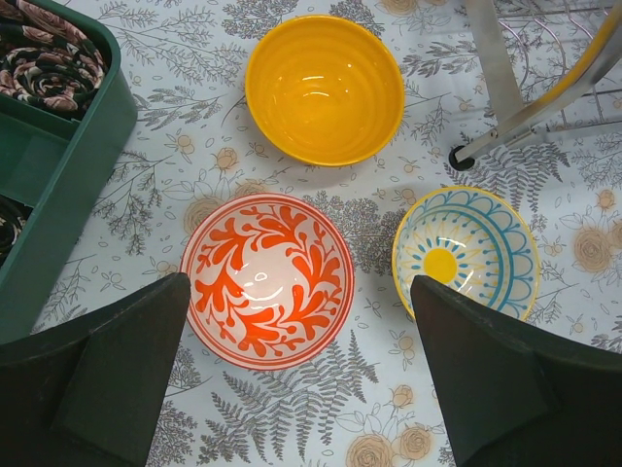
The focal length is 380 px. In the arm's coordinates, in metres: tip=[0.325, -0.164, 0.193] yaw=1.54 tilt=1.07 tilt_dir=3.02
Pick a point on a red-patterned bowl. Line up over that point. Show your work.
Red-patterned bowl: at (266, 262)
Spot straight below the gripper: (268, 294)
Gap right in the picture ~ -0.002 m
Gap up in the picture ~ 0.025 m
Picture right, in the arm's axes = (cos(yaw), sin(yaw)) = (cos(1.54), sin(1.54)) = (0.031, 1.000)
Picture up, in the arm's axes = (-sin(yaw), cos(yaw)) = (-1.000, 0.031)
Move = gap right * picture right + gap up * picture up = -0.002 * (0.031, 1.000) + 0.025 * (-1.000, 0.031) = (-0.025, -0.001) m
Goal = tip + move = (0.325, -0.164) + (-0.025, -0.001) = (0.300, -0.165) m
Length of the move = sqrt((-0.025)**2 + (-0.001)**2) = 0.025 m
Lined up before moving (within 0.02 m)? 0.025 >= 0.02, so no
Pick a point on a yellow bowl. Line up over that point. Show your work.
Yellow bowl: at (325, 87)
Spot straight below the gripper: (268, 294)
Gap right in the picture ~ 0.044 m
Gap up in the picture ~ 0.179 m
Picture right, in the arm's axes = (cos(yaw), sin(yaw)) = (cos(1.54), sin(1.54)) = (0.031, 1.000)
Picture up, in the arm's axes = (-sin(yaw), cos(yaw)) = (-1.000, 0.031)
Move = gap right * picture right + gap up * picture up = 0.044 * (0.031, 1.000) + 0.179 * (-1.000, 0.031) = (-0.178, 0.050) m
Goal = tip + move = (0.325, -0.164) + (-0.178, 0.050) = (0.147, -0.114) m
Length of the move = sqrt((-0.178)**2 + 0.050**2) = 0.185 m
Lined up before moving (within 0.02 m)? 0.185 >= 0.02, so no
